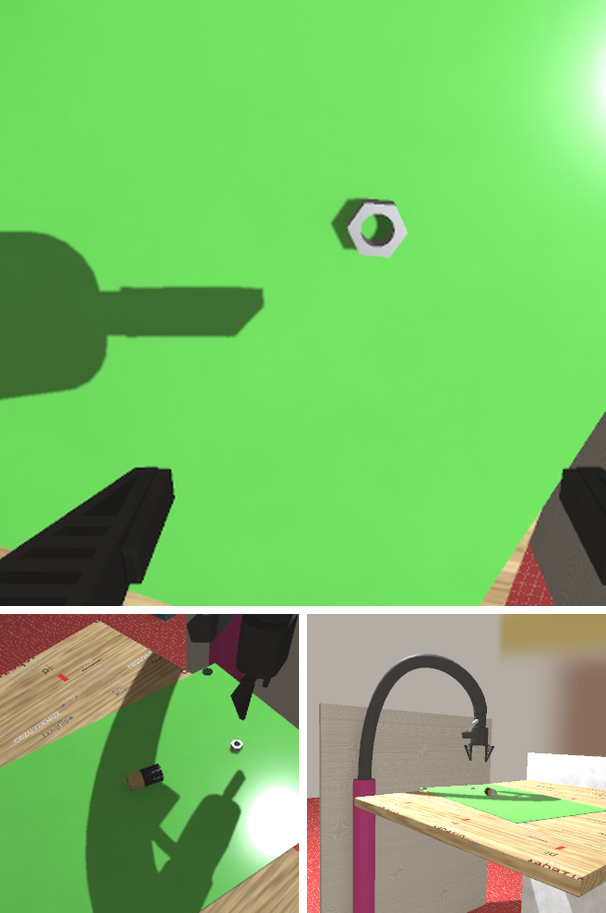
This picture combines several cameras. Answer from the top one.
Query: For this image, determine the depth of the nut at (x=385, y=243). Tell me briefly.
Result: From the lens, the nut at (x=385, y=243) is about 19.4 cm away.
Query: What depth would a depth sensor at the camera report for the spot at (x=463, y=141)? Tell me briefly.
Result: Looking through the camera, the spot at (x=463, y=141) is about 18.9 cm away.
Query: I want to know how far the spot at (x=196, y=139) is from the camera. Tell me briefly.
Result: From the lens, the spot at (x=196, y=139) is about 19.3 cm away.
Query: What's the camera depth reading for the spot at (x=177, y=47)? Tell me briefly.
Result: Looking through the camera, the spot at (x=177, y=47) is about 18.5 cm away.
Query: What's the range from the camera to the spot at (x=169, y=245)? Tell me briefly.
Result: The z-distance from the camera to the spot at (x=169, y=245) is 20.5 cm.
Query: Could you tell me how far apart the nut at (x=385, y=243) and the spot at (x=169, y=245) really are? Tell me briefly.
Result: Measured in 3D, the distance from the nut at (x=385, y=243) to the spot at (x=169, y=245) is 6.9 cm.
